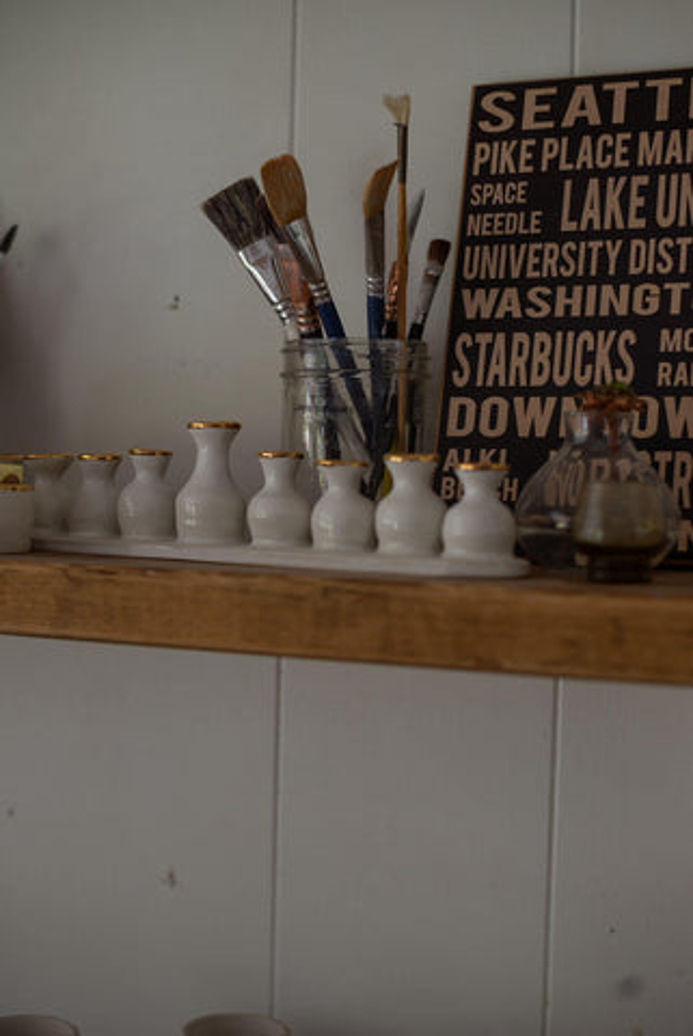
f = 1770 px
How far does the glass jar at x=579, y=478 sit from the paintbrush wooden handle at x=402, y=260 in m? Format: JSON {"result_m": 0.183}
Tell me the distance from the camera to the glass jar at x=579, y=478. Give it in m. Format: JSON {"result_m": 1.012}
distance from the glass jar with brushes at x=352, y=404 to pixel x=577, y=296 in m? Format: JSON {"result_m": 0.155}
